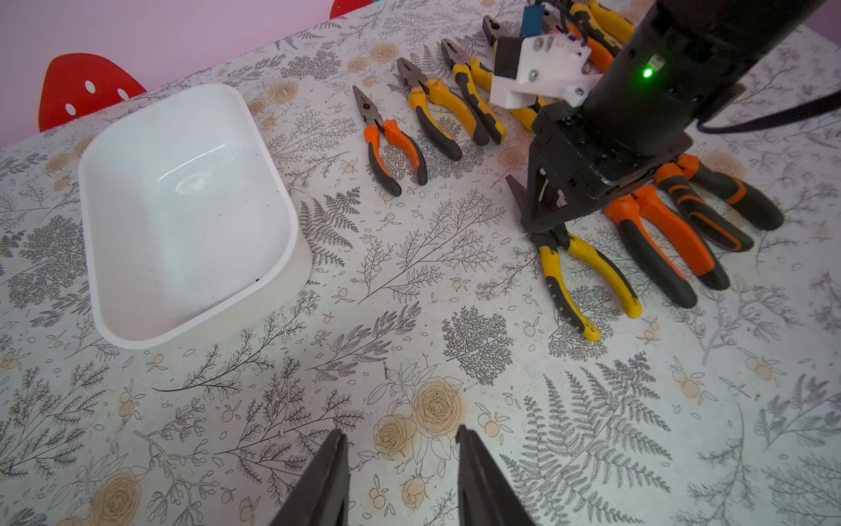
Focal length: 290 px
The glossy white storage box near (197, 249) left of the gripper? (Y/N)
Y
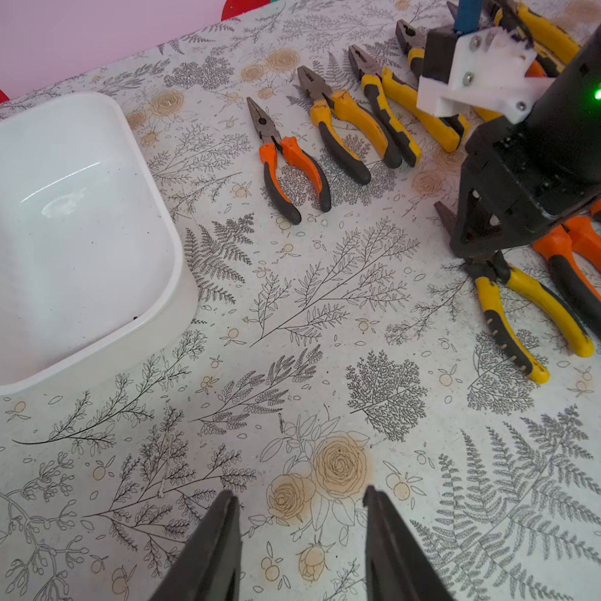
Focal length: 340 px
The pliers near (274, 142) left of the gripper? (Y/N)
Y
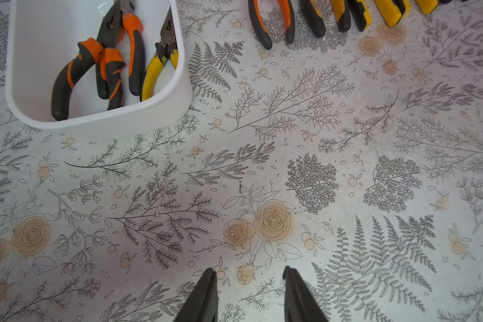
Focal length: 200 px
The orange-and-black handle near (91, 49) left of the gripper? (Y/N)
Y
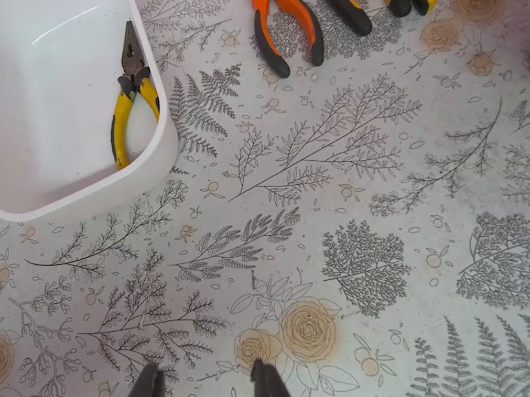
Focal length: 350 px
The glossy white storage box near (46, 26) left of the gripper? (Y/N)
Y
